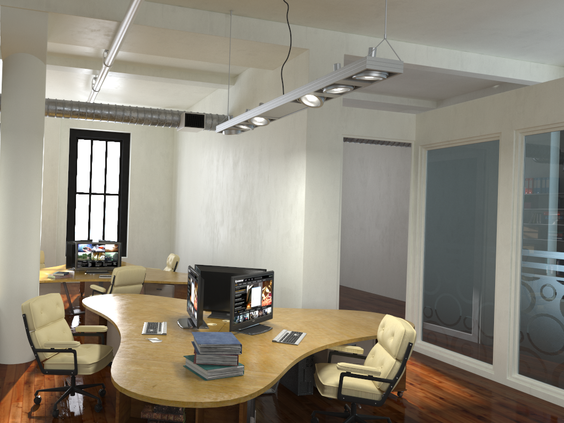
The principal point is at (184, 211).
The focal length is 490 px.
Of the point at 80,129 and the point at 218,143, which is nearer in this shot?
the point at 218,143

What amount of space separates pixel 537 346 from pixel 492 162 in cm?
218

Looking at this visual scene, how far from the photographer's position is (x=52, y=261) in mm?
12118

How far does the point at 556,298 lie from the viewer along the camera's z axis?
519cm

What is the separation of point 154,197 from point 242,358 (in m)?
9.47

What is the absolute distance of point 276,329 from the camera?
4.84 metres

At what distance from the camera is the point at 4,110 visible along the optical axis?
231 inches

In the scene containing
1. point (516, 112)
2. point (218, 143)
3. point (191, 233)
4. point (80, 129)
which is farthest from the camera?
point (80, 129)

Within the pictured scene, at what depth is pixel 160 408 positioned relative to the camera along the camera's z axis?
323 cm

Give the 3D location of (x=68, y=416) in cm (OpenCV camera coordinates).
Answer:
(-105, 185, 441)

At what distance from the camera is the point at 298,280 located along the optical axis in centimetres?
670

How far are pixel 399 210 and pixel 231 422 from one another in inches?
375

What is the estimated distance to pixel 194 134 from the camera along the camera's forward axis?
11.5 metres

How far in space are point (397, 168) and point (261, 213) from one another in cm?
545

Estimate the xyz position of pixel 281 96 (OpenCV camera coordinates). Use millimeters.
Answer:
(891, -1052, 4472)

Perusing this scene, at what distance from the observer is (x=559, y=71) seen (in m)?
7.91

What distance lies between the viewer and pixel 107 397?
16.0 ft

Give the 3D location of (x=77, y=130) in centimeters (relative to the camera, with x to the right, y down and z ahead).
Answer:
(-277, -210, 1270)

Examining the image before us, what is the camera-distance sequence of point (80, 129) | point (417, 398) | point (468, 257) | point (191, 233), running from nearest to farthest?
point (417, 398) < point (468, 257) < point (191, 233) < point (80, 129)

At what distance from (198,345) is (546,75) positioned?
783cm

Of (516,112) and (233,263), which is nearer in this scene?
(516,112)

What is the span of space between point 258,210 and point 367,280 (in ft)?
19.7
